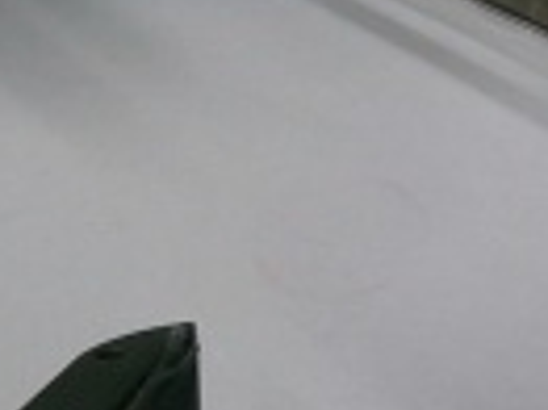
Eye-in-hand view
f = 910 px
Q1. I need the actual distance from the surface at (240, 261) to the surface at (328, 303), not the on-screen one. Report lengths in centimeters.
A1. 2.5

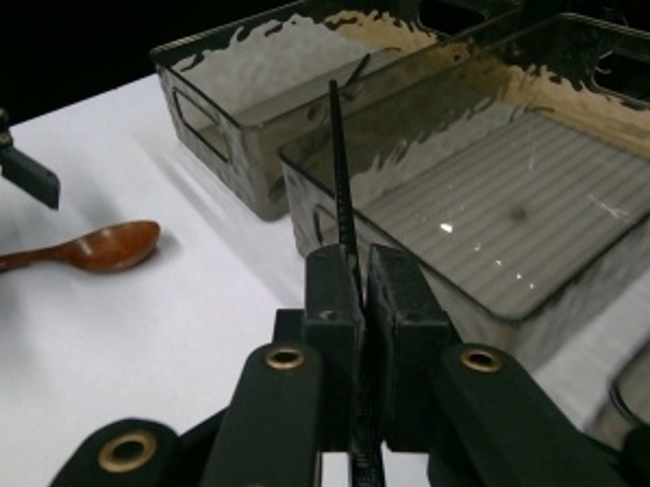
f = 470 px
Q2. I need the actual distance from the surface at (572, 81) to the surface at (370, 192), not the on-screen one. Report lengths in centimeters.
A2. 18.8

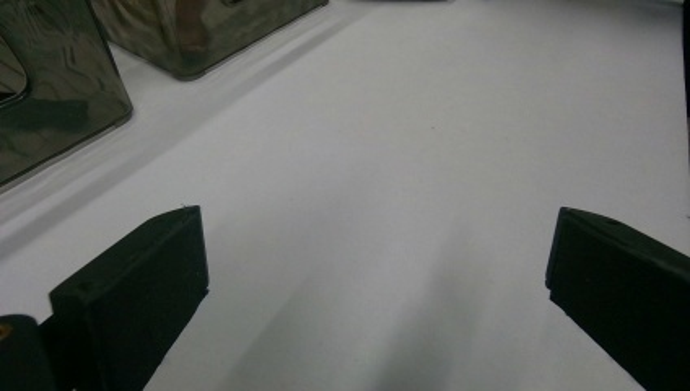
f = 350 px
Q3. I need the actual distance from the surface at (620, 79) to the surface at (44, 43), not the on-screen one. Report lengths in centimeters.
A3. 33.8

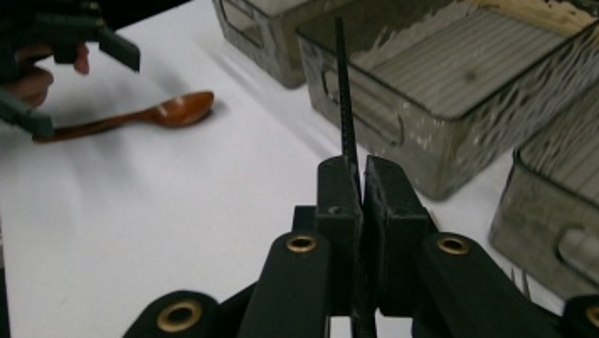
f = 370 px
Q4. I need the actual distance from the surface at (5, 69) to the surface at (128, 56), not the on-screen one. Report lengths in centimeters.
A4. 8.9

